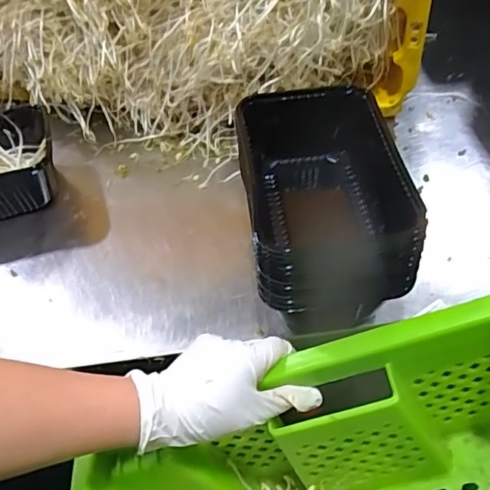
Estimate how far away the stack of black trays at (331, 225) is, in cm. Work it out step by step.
Edges: (331, 87), (331, 331)
Real size ≈ 20.6 cm
Size in pixels = 331 − 87 = 244 px
Focal length ≈ 520 px
Depth = focal length × real size ÷ size in pixels = 520 × 20.6 ÷ 244 = 43.9 cm
